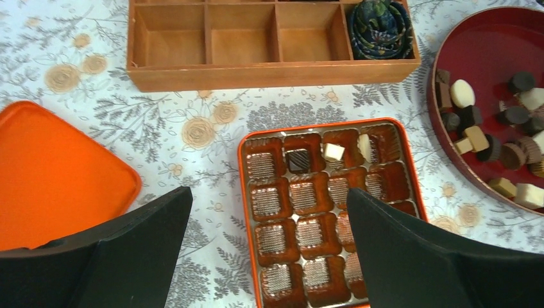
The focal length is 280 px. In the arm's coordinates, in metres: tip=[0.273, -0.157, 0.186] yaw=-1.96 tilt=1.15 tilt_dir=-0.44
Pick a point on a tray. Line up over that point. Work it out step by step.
Tray: pixel (305, 261)
Where the gripper would land: (256, 213)
Gap right in the image: about 0.055 m
Gap up in the image: about -0.052 m
Image right, in the arm's axes = (cos(yaw), sin(yaw)) = (cos(-1.96), sin(-1.96)) = (-0.379, -0.925)
Image up, in the arm's axes = (-sin(yaw), cos(yaw)) = (0.925, -0.379)
Move = gap right * image right + gap up * image up = 0.055 * (-0.379, -0.925) + (-0.052) * (0.925, -0.379) = (-0.069, -0.031) m
New position = tip + move = (0.273, -0.157) + (-0.069, -0.031) = (0.204, -0.188) m
Length of the move = sqrt((-0.069)^2 + (-0.031)^2) = 0.076 m
Lined up already (within 0.02 m)? 0.076 >= 0.02, so no
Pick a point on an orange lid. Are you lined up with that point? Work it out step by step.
Orange lid: pixel (70, 186)
Where the gripper would land: (256, 213)
Gap right in the image: about -0.207 m
Gap up in the image: about 0.028 m
Image right, in the arm's axes = (cos(yaw), sin(yaw)) = (cos(-1.96), sin(-1.96)) = (-0.379, -0.925)
Image up, in the arm's axes = (-sin(yaw), cos(yaw)) = (0.925, -0.379)
Move = gap right * image right + gap up * image up = -0.207 * (-0.379, -0.925) + 0.028 * (0.925, -0.379) = (0.104, 0.181) m
New position = tip + move = (0.273, -0.157) + (0.104, 0.181) = (0.377, 0.024) m
Length of the move = sqrt(0.104^2 + 0.181^2) = 0.209 m
Lined up (within 0.02 m)? 0.209 >= 0.02, so no
